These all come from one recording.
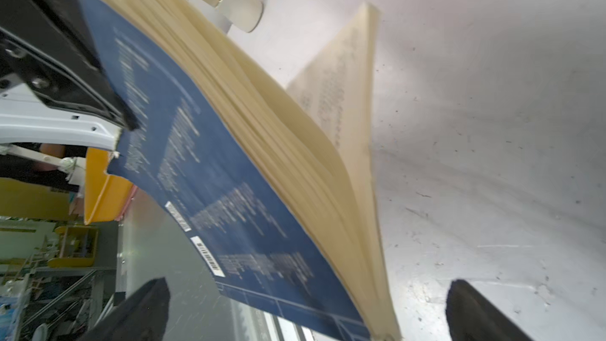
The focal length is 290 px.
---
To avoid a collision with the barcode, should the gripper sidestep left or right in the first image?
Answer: right
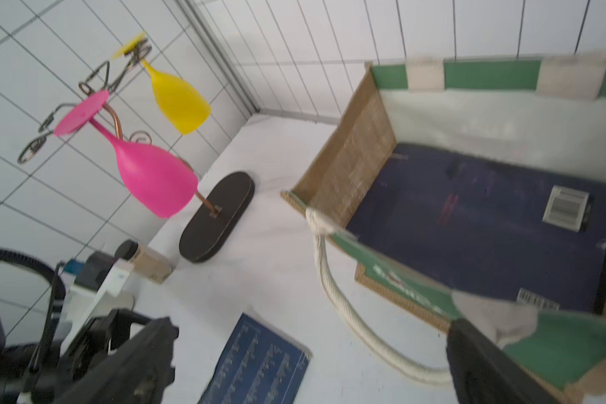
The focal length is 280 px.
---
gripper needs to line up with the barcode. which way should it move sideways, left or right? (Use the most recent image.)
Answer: right
